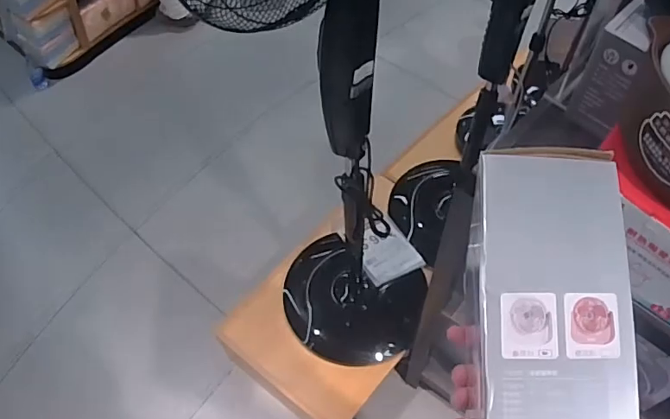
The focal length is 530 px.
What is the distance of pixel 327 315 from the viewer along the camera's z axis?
4.724 feet

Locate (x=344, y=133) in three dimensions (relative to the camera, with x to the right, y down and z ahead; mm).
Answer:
(12, -119, 833)

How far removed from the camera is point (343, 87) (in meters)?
0.745

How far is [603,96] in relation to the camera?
693 mm

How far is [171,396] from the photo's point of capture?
1.326 m

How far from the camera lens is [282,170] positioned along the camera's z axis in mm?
1930

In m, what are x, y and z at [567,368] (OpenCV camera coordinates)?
(0.104, 0.071, 0.215)

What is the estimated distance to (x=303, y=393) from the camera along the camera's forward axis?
1184 mm

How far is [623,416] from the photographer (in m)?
0.199

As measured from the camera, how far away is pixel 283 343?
1.260m

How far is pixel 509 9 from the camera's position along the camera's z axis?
0.899 m
